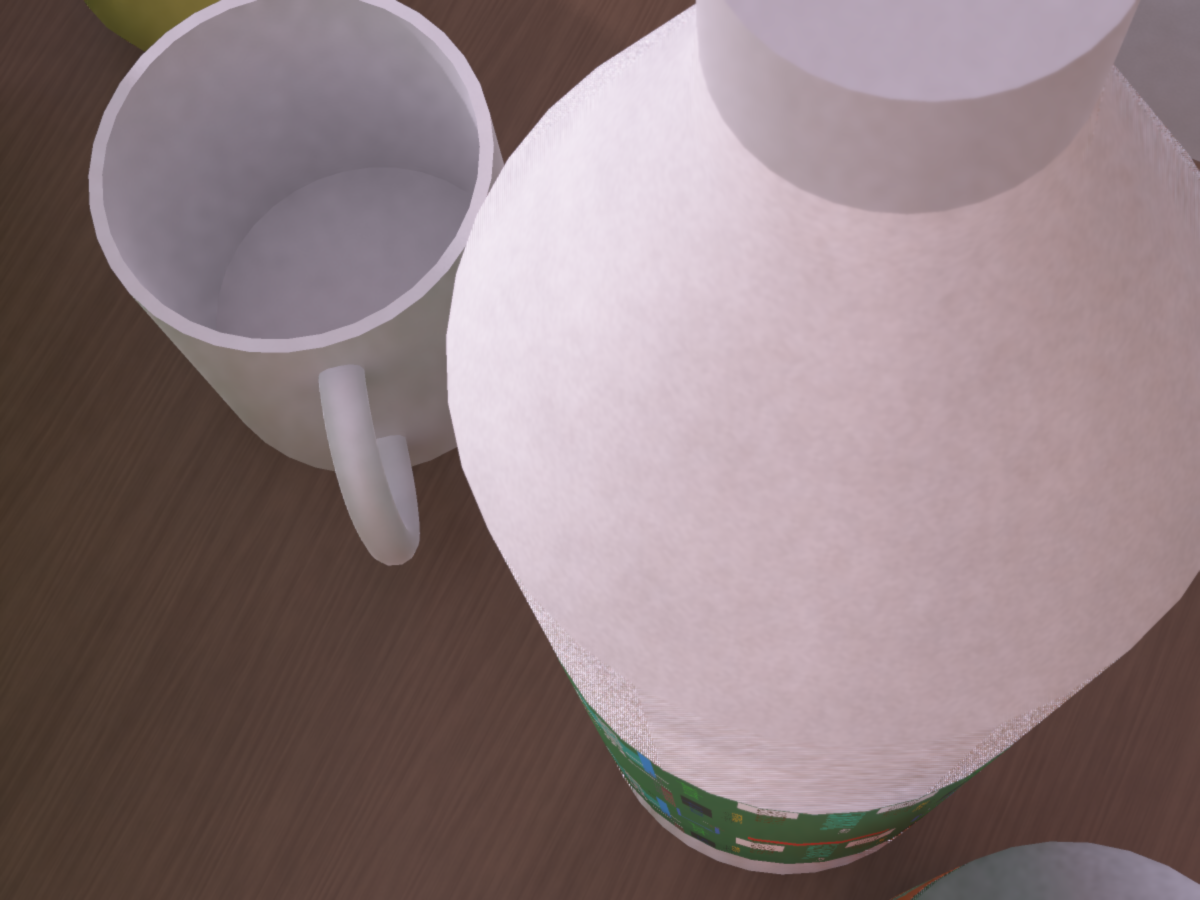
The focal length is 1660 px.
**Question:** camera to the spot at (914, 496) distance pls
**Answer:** 14.2 cm from the camera.

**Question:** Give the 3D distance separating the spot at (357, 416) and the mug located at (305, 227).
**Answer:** It comes to 11.2 cm.

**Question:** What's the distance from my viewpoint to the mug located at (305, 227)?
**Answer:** 44.4 cm or so.

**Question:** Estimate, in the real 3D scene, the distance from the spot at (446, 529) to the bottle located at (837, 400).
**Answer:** roughly 29.2 cm

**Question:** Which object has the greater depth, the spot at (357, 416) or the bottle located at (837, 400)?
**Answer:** Looks like the spot at (357, 416).

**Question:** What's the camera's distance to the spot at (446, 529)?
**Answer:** The camera is 42.0 cm from the spot at (446, 529).

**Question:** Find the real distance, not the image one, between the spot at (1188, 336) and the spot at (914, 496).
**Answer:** Around 3.2 cm, point to point.

